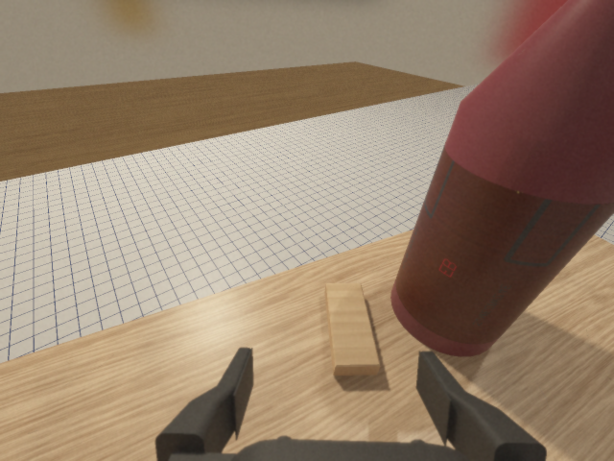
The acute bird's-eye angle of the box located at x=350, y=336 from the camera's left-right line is 88°.
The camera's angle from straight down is 51°.
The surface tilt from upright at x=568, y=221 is 0°.
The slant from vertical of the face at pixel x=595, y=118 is 31°.
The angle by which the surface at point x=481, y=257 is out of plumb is 0°.
